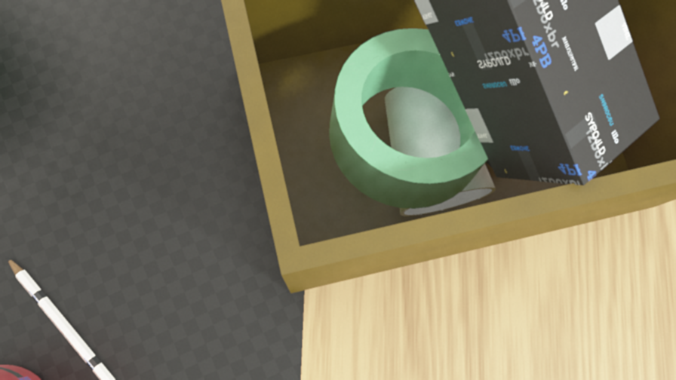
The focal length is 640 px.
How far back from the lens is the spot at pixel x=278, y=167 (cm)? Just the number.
33.9
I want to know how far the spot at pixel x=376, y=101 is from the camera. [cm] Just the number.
52.6
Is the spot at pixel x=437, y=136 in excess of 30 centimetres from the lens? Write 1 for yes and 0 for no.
1
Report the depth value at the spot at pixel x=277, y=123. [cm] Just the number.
51.8
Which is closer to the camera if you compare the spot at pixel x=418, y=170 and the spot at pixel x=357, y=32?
spot at pixel x=418, y=170
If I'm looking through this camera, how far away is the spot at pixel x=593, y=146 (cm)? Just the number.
33.8
